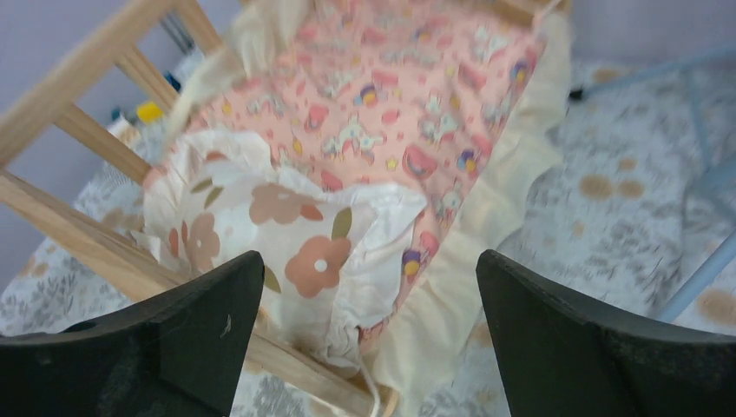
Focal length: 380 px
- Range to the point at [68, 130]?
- 369 millimetres
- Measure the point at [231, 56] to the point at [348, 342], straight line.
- 391 millimetres
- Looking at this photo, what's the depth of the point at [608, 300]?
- 424 millimetres
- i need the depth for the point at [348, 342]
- 318 millimetres
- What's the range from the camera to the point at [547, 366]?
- 90 millimetres
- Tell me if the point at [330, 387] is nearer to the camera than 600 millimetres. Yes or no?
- Yes
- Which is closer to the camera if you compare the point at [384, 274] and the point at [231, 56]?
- The point at [384, 274]
